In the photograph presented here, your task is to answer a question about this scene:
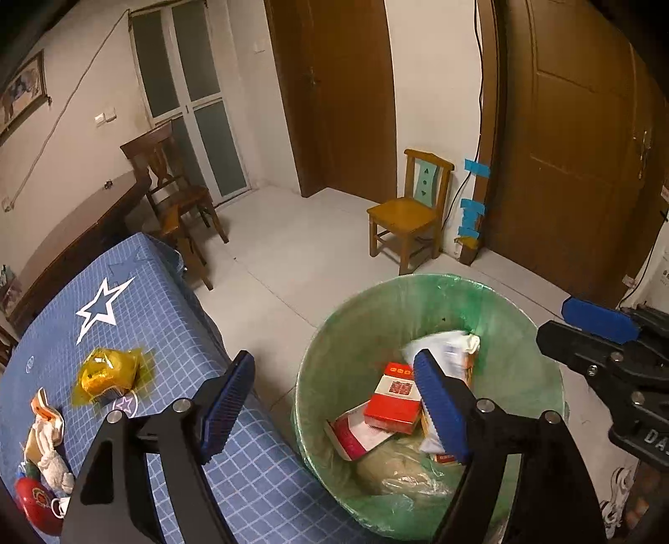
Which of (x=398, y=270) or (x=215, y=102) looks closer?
(x=398, y=270)

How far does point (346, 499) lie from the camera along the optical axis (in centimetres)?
12.0

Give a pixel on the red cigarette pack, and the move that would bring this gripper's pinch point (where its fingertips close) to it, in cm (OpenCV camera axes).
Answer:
[393, 398], offset (6.3, 8.3, 11.7)

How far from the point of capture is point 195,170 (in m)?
1.71

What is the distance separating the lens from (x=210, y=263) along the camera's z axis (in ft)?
4.71

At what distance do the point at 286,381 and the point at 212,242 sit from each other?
116.5 centimetres

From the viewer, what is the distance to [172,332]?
22.2cm

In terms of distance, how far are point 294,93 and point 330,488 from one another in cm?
183.5

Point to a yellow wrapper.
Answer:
(105, 373)

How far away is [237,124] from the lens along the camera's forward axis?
65.95 inches

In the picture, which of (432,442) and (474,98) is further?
(474,98)

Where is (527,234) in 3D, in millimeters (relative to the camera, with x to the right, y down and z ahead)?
(951, -254, 979)

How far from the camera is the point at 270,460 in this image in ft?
0.46

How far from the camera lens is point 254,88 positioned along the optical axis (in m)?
1.42

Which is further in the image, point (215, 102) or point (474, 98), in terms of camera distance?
point (215, 102)

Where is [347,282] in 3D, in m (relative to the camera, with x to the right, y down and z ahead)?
(0.063, -0.015, 1.184)

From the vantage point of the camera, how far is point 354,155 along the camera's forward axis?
4.936 ft

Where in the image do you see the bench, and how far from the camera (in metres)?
(138, 309), 0.251 metres

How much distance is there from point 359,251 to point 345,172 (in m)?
0.71

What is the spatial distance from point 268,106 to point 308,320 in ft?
5.00
